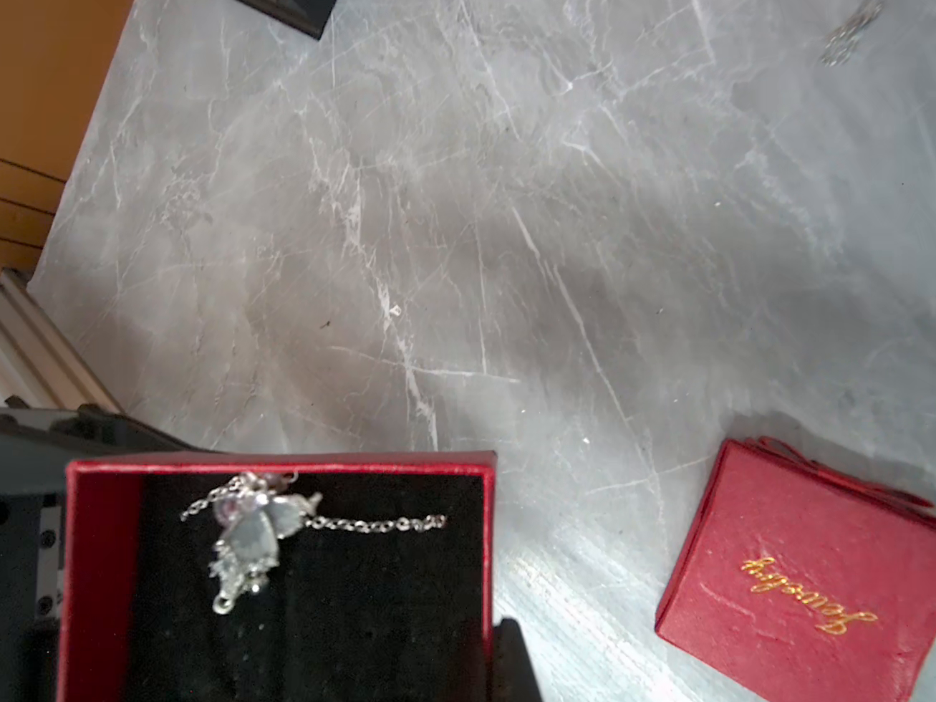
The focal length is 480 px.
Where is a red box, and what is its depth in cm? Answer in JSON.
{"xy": [821, 568], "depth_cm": 18.8}
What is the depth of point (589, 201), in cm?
25.1
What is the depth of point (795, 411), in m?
0.211
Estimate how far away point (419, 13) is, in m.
0.303
